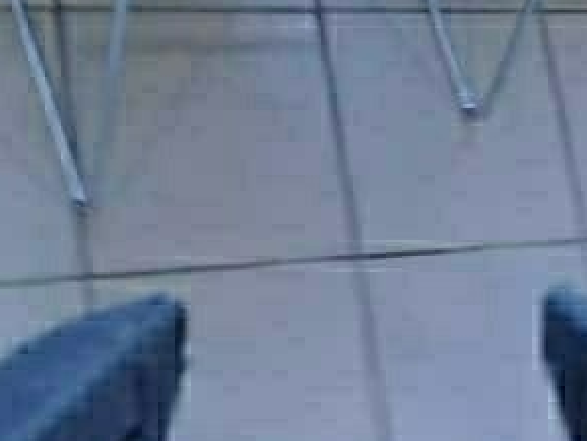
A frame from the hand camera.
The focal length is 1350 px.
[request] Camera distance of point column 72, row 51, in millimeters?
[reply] Close to 1358 mm.
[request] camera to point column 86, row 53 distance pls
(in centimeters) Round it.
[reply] Point column 86, row 53 sits about 136 cm away.
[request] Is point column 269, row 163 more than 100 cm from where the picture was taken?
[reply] Yes.
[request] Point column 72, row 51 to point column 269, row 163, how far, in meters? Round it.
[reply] Straight line: 0.22 m.
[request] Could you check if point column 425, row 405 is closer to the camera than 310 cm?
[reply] Yes.
